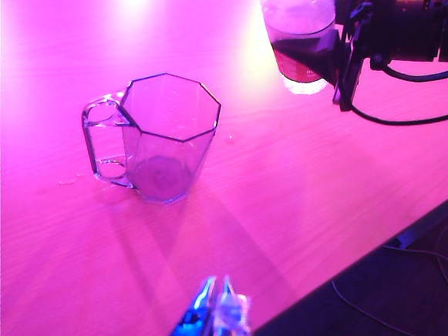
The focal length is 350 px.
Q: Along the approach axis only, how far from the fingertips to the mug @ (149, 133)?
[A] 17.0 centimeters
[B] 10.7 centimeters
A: A
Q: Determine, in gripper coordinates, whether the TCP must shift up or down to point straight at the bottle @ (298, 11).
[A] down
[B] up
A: B
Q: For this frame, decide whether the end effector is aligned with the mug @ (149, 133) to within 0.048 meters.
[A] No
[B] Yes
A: A
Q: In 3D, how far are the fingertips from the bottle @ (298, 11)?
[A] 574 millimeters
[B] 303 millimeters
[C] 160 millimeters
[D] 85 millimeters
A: B
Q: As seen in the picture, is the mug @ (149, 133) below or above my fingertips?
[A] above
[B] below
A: A
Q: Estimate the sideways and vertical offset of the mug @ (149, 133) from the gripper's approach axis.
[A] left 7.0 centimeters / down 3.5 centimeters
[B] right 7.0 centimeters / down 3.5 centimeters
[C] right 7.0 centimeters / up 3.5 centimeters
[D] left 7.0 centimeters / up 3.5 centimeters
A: A
